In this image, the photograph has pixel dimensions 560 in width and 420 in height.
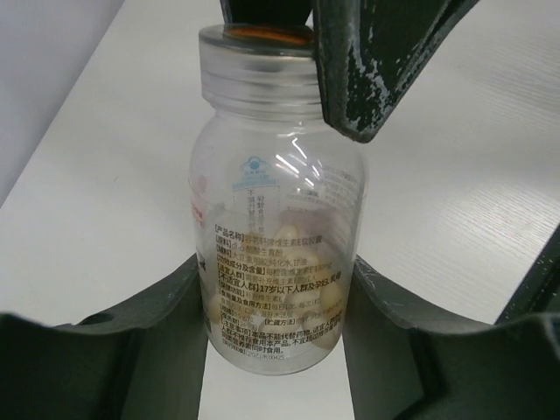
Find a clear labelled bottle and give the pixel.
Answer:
(276, 201)

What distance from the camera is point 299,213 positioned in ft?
0.29

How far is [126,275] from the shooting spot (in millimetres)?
493

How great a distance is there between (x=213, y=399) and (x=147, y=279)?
0.18 m

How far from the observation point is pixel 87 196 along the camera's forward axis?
530mm

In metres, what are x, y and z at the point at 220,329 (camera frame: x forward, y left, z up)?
(0.108, 0.020, -0.037)

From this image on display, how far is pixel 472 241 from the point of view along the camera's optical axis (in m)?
0.38

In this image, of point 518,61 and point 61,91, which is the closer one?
point 518,61

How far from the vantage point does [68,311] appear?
0.51m

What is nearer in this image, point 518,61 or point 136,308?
point 136,308

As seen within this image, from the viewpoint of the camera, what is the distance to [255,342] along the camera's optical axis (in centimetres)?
10.4

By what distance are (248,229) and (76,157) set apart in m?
0.57

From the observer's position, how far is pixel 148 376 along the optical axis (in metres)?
0.07

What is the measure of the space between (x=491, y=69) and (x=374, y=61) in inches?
16.77

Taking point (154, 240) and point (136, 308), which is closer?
point (136, 308)

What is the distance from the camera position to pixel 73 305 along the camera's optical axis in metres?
0.51

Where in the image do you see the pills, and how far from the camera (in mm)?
(325, 302), 104 mm

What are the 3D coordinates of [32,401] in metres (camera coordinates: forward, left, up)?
(0.046, 0.034, -0.026)

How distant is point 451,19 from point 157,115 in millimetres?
515
